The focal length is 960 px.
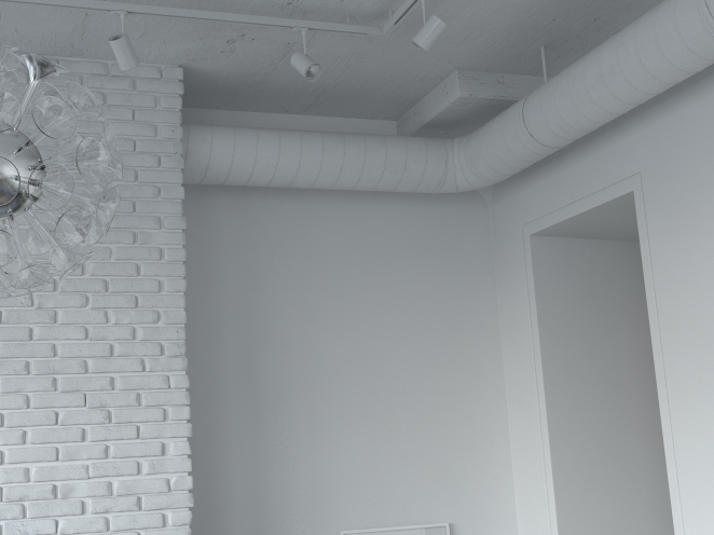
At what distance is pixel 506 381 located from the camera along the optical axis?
566 cm

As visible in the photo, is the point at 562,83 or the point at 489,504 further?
the point at 489,504

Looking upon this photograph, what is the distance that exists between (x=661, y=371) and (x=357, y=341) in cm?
169

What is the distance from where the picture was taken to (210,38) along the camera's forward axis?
4.43 m

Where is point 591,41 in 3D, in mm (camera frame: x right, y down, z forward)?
(1155, -1116, 4781)

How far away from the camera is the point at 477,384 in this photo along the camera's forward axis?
5.60 meters

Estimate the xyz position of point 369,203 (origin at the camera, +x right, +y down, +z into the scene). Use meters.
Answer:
(0.07, -0.37, 5.59)

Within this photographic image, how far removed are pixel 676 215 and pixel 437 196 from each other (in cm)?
173

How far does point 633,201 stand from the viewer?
4.78 m

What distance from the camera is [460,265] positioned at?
18.7 feet

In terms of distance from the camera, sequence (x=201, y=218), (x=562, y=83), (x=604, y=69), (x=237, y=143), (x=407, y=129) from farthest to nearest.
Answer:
(x=407, y=129) > (x=201, y=218) > (x=237, y=143) > (x=562, y=83) > (x=604, y=69)

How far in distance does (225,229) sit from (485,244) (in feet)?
5.25

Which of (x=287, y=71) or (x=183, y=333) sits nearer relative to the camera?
(x=183, y=333)

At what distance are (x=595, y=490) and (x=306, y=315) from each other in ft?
6.02

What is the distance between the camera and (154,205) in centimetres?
452

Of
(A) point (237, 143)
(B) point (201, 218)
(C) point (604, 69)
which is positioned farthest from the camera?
(B) point (201, 218)

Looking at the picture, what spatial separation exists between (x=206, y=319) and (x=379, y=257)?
1085 millimetres

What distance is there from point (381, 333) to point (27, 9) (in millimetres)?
2579

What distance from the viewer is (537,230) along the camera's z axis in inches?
211

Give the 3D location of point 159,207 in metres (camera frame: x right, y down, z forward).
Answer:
(-0.95, -0.29, 4.53)

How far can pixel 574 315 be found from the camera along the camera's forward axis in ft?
17.9

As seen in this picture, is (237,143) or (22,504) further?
(237,143)

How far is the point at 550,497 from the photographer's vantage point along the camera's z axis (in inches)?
206
